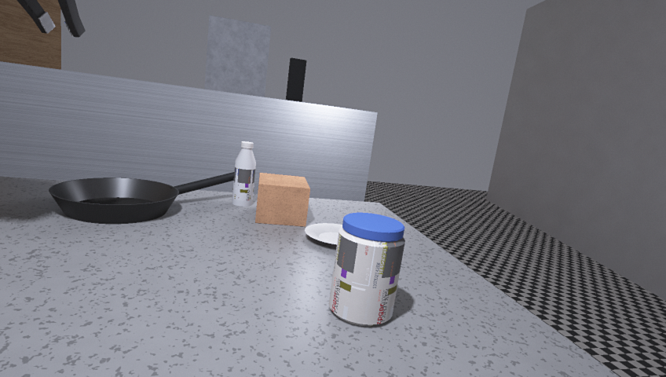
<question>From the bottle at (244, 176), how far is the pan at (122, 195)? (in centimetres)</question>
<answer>28.3 cm</answer>
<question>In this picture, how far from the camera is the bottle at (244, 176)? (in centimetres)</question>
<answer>98.3 cm</answer>
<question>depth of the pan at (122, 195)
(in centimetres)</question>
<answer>92.6 cm</answer>
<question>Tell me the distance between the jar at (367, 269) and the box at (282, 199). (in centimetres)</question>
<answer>42.2 cm</answer>
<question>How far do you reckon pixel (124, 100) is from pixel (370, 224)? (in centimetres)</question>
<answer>97.6 cm</answer>
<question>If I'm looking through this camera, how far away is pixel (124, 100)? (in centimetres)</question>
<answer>115.8 cm</answer>
